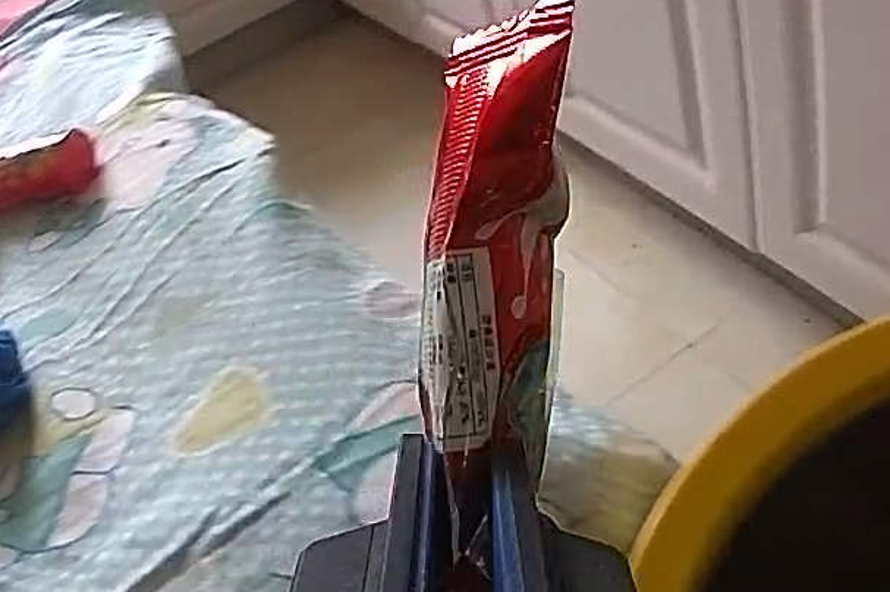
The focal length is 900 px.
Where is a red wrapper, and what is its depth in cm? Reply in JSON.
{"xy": [496, 213], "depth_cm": 11.7}
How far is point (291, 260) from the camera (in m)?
0.324
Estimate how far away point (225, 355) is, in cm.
29.2
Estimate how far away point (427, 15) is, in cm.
138.5
